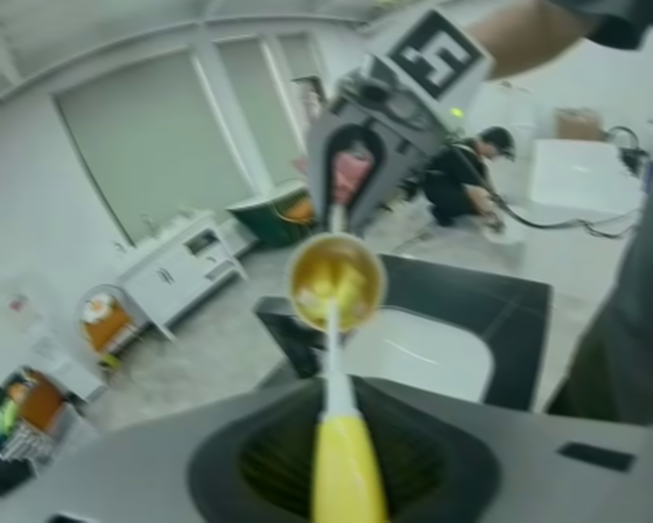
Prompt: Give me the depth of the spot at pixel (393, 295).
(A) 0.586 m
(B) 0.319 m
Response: A

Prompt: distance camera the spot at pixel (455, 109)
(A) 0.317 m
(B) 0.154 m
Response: B

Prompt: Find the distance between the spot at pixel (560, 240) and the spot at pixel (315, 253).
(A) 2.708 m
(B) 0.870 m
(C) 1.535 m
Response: C

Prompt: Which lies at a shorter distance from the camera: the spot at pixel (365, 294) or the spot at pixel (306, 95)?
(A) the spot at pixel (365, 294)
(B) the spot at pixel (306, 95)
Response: A

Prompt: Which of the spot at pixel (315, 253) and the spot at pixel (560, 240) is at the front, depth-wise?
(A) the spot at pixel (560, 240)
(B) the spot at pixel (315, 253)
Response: B

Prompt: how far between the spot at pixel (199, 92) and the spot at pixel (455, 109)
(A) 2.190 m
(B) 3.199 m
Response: B

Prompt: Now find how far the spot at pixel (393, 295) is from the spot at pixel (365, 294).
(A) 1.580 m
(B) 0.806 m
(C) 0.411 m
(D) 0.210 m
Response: C

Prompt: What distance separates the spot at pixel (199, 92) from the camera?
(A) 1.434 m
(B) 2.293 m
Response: B

